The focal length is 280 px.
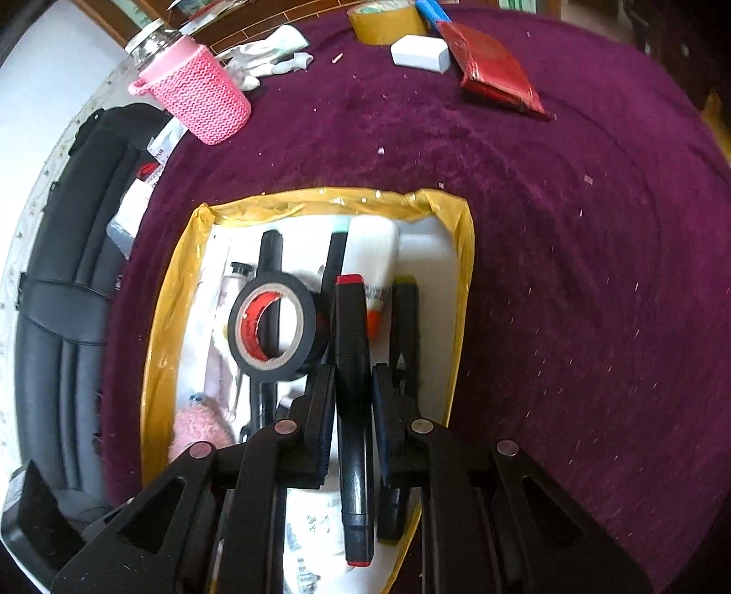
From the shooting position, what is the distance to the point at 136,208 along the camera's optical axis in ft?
2.34

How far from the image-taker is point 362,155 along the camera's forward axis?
200 millimetres

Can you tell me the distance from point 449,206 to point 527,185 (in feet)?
0.30

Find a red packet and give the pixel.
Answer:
[497,73]

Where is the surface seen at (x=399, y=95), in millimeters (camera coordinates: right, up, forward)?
(45, 191, 209)

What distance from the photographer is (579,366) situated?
0.391 feet

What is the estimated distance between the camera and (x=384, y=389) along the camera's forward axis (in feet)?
0.33

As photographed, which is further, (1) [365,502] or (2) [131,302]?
(2) [131,302]

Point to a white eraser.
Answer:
(421,52)

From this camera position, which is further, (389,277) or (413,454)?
(389,277)

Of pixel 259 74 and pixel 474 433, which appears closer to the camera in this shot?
pixel 474 433

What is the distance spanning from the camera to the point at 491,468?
0.204 feet

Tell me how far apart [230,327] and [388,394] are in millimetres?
104

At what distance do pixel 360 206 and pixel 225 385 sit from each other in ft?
0.48

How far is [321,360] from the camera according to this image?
145mm

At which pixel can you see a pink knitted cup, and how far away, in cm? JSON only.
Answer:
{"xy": [200, 100], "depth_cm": 20.8}

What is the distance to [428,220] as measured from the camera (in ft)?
0.46

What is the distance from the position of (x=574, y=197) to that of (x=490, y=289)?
10.1 cm

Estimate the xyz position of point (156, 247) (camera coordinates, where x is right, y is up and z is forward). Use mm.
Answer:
(-222, 60, 260)

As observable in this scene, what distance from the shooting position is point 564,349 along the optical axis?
0.410ft

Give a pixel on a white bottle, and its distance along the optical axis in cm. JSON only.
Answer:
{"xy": [370, 255], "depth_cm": 14.2}

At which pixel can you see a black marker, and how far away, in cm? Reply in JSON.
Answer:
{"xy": [352, 365], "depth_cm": 11.5}
